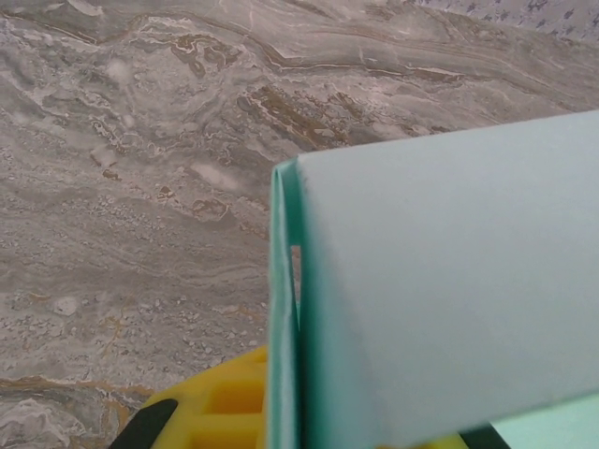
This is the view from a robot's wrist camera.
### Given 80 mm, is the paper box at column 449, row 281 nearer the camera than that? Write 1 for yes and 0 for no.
1

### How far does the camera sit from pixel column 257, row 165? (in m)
0.262 m

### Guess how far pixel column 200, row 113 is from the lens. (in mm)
268 mm

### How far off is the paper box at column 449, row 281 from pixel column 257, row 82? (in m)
0.273 m

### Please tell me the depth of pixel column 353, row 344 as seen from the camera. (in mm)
60 mm

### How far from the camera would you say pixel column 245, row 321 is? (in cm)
21.1 cm

